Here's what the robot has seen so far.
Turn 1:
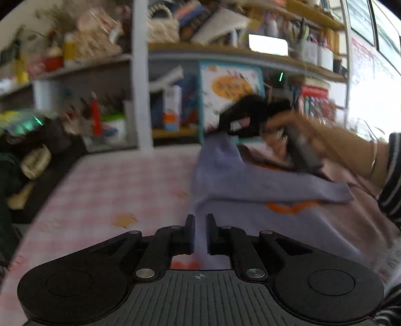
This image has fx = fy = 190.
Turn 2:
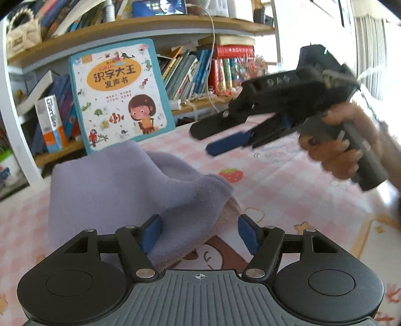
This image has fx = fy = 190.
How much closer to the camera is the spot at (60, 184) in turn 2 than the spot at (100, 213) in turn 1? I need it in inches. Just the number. 3.5
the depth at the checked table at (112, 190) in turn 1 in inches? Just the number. 14.9
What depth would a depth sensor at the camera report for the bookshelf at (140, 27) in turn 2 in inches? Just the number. 15.6
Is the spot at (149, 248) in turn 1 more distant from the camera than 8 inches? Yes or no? No.
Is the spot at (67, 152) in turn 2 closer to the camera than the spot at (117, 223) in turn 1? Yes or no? No.
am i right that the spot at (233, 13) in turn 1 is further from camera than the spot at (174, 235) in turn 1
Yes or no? Yes.
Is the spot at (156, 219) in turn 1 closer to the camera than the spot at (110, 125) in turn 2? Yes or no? Yes.
